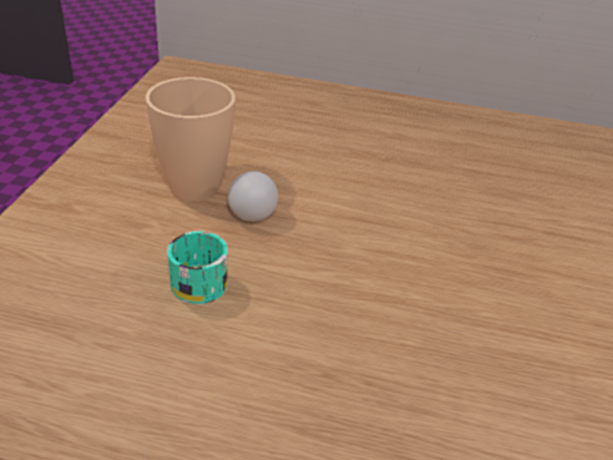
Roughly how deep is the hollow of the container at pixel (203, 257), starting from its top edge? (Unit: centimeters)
4.2 centimetres

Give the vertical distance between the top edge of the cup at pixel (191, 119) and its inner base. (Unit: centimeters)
11.8 centimetres

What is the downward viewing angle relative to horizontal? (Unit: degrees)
38 degrees

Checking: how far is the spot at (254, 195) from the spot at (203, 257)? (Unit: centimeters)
9.1 centimetres

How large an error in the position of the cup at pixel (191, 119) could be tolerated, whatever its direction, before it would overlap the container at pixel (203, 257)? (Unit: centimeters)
10.1 centimetres

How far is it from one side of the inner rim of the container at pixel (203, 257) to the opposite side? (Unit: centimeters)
5.0 centimetres

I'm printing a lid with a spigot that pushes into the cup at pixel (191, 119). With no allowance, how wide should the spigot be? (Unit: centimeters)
9.0 centimetres

